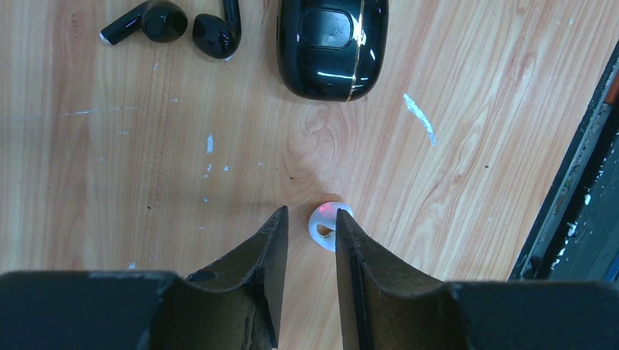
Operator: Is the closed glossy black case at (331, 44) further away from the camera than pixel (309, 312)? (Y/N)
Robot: N
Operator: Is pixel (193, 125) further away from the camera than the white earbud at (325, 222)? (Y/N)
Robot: N
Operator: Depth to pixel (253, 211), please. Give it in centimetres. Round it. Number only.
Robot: 16
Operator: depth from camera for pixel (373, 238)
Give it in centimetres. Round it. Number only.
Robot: 18
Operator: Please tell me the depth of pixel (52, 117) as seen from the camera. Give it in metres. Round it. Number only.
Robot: 0.12
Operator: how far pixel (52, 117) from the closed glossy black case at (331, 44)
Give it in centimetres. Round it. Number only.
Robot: 11
